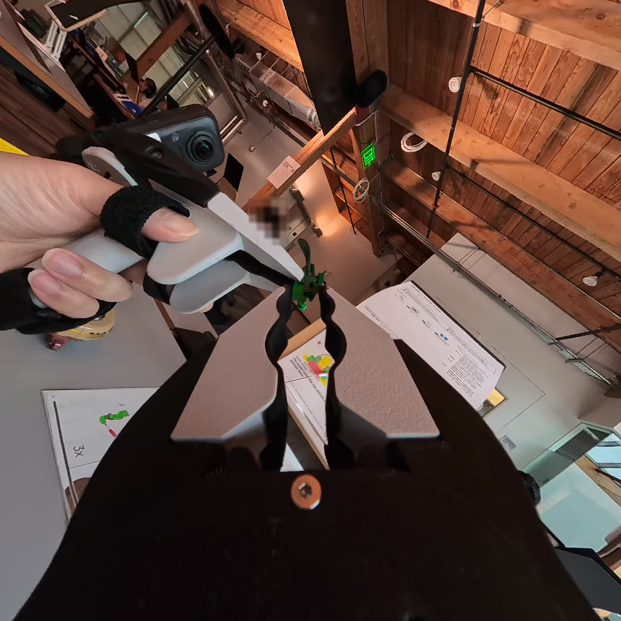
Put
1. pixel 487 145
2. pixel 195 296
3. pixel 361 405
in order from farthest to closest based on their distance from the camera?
pixel 487 145 → pixel 195 296 → pixel 361 405

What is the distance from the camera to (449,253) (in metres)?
4.56

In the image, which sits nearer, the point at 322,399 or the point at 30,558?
the point at 30,558

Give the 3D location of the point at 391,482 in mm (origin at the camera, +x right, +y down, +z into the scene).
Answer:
(16, 34, 51)

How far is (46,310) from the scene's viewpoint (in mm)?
138

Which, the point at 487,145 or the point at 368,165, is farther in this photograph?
the point at 368,165

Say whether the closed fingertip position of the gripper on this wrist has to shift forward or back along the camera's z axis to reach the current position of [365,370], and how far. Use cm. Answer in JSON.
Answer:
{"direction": "back", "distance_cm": 7.1}

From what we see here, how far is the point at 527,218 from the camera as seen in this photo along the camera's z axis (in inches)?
126.06

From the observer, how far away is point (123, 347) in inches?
17.35

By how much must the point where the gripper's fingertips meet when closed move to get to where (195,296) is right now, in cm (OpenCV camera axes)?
(-6.9, 0.4, 0.7)

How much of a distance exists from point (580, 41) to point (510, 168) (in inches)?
47.28

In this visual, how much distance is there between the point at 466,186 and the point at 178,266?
447.4 centimetres

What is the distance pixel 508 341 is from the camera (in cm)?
397.5

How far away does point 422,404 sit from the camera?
0.234ft

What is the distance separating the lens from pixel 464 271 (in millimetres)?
4169

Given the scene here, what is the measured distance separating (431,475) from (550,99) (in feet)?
11.09

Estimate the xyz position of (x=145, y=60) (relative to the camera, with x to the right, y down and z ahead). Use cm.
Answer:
(-285.0, -431.3, 449.7)

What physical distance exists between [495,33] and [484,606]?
3453mm

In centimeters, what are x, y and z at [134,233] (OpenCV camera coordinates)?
(-8.7, -3.8, 12.9)

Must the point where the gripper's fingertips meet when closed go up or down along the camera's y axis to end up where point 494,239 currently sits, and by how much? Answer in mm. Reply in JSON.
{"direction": "up", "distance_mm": 1008}

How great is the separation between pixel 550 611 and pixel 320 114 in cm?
386.4

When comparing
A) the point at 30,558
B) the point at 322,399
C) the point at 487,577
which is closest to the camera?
the point at 487,577

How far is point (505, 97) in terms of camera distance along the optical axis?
7.934 feet

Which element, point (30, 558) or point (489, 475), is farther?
point (30, 558)

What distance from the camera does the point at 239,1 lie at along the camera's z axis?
15.480ft

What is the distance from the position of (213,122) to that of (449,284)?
15.979 feet

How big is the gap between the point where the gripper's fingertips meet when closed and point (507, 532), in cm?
12.4
